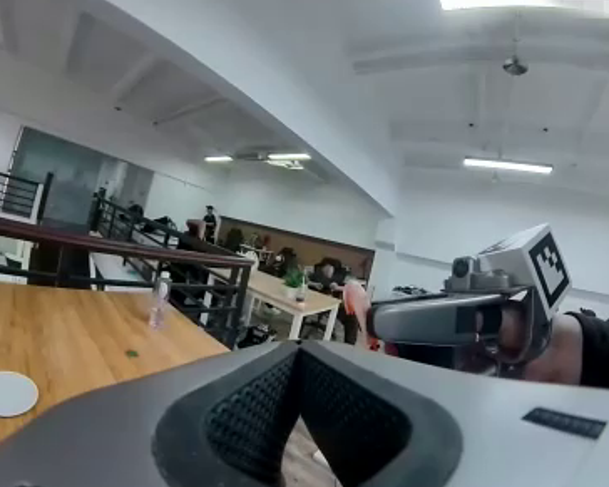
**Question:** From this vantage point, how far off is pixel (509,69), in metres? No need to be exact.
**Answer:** 1.2

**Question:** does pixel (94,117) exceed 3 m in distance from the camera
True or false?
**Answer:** true

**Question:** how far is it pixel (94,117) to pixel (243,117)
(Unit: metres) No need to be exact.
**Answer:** 3.2

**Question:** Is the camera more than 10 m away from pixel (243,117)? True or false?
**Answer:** false

